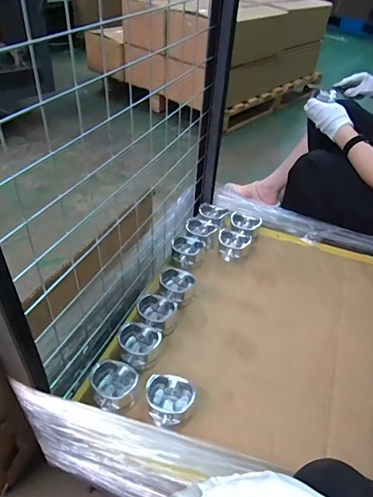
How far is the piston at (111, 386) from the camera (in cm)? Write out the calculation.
Edges: (113, 360), (113, 412)
True size ≈ 8.8 cm
Size in the image = 412 - 360 = 52 px
Focal length ≈ 380 px
Distance from the camera = focal length × true size / size in the image = 380 × 8.8 / 52 = 64.3 cm
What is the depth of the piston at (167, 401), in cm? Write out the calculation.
Edges: (170, 374), (170, 428)
True size ≈ 8.6 cm
Size in the image = 428 - 374 = 54 px
Distance from the camera = focal length × true size / size in the image = 380 × 8.6 / 54 = 60.5 cm
